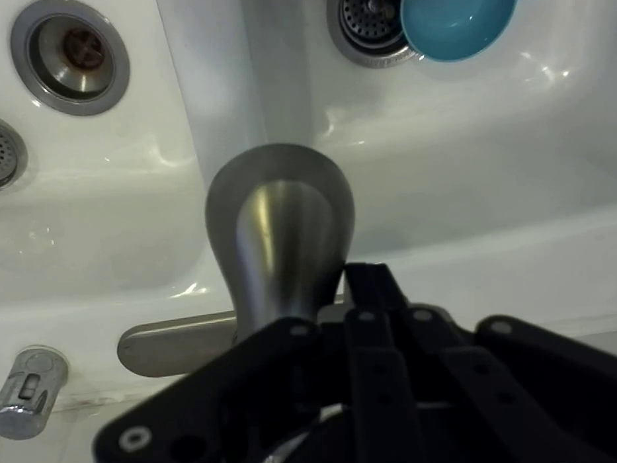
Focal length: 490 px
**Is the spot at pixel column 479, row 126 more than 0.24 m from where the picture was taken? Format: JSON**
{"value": true}

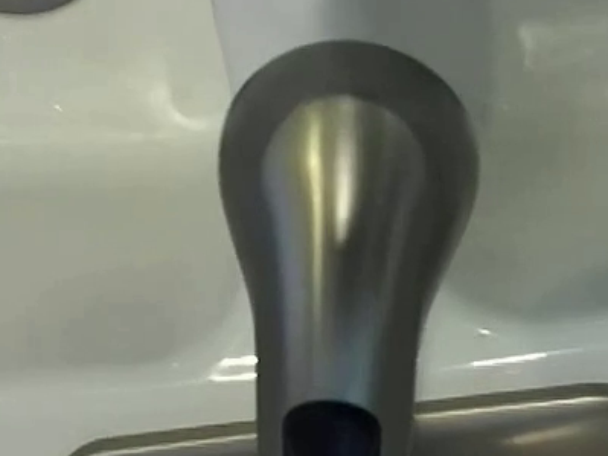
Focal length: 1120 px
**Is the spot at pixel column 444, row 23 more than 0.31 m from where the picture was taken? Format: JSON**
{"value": true}

